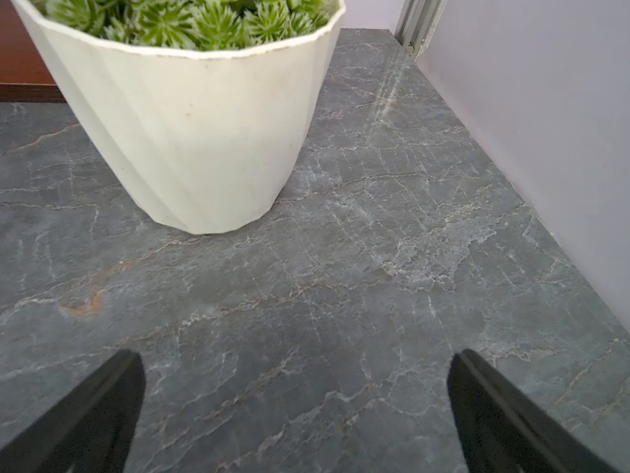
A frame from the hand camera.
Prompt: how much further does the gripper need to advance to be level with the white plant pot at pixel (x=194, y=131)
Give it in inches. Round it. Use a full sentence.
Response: Projected onto the approach axis, the distance from the fingertips to the white plant pot at pixel (x=194, y=131) comes to 2 inches.

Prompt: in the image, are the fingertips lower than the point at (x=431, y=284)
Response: Yes.

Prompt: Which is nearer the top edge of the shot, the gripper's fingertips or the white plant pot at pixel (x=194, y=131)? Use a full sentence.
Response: The white plant pot at pixel (x=194, y=131) is nearer the top of the shot than the gripper's fingertips.

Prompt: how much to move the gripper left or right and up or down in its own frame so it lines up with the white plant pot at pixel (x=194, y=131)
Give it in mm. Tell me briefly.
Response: You'd move 38 millimeters left and 51 millimeters up.

